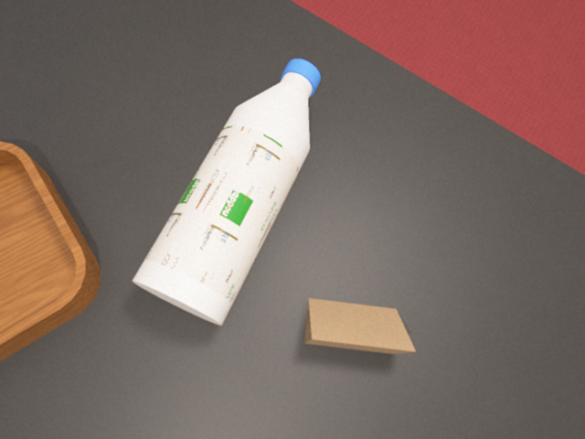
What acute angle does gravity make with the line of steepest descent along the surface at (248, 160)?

86 deg

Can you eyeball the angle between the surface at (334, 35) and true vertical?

90 deg

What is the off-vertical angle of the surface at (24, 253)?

90 deg

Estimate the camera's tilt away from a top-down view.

20 deg

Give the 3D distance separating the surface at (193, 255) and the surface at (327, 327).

10.2 cm

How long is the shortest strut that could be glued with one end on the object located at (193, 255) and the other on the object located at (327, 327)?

5.2 cm

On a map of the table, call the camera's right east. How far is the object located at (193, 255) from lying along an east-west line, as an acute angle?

66 deg

